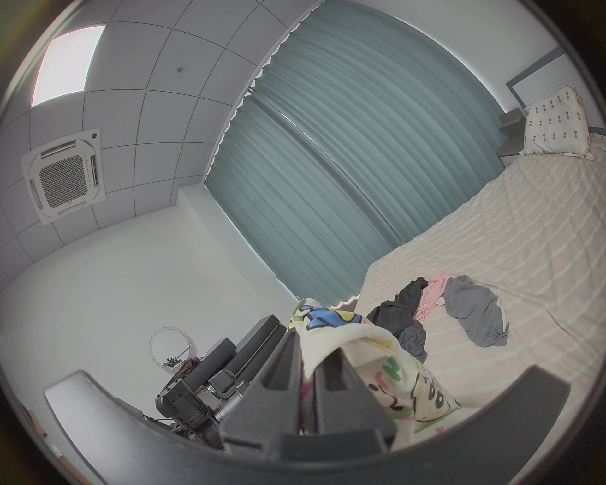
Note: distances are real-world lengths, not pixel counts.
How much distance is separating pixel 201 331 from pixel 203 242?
4.110 ft

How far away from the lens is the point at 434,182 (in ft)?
3.81

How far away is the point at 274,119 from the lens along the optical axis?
1563 millimetres

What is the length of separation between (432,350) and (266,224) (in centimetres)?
210.7

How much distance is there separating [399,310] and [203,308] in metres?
2.16

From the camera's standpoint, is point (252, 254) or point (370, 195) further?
point (252, 254)

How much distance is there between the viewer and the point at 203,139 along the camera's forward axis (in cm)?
177.7

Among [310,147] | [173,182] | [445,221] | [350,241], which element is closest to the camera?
[445,221]

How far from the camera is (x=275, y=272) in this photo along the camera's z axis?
241.3 cm

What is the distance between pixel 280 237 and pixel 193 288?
137.0 centimetres

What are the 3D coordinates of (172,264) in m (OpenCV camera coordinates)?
(-1.774, 0.300, 1.854)

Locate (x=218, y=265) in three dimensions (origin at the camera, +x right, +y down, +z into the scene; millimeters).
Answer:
(-1245, 333, 2231)

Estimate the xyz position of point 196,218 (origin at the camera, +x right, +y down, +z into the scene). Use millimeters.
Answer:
(-1556, -347, 2120)

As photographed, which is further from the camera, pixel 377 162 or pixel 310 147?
pixel 310 147

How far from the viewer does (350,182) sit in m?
1.50

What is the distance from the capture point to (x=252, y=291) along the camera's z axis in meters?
2.08

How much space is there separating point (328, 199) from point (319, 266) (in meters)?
0.86

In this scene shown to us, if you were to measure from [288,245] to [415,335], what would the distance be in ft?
5.91

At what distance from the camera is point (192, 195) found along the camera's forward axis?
7.228 feet

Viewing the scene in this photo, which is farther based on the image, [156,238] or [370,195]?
[156,238]

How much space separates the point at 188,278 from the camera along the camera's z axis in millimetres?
1901

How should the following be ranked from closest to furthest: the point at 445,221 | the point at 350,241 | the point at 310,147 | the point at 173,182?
the point at 445,221
the point at 310,147
the point at 350,241
the point at 173,182

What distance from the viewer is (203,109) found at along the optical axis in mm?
1388
